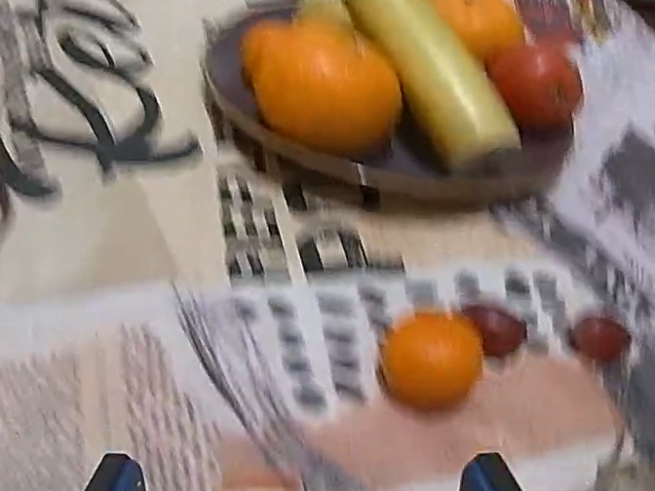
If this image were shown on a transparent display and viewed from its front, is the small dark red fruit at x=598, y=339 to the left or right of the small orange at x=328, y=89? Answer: Right.
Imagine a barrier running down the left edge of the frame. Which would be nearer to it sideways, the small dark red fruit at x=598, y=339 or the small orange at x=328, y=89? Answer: The small orange.
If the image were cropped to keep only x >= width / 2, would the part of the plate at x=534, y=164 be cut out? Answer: No.
